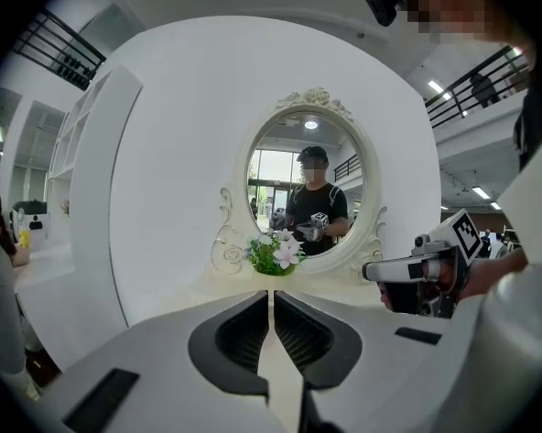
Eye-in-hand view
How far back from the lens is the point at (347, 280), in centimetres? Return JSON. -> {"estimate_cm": 45.8}
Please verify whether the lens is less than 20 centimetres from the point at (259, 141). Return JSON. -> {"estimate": false}
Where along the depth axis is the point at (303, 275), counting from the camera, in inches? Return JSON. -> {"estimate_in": 18.1}
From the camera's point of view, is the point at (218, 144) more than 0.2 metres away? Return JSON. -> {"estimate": true}
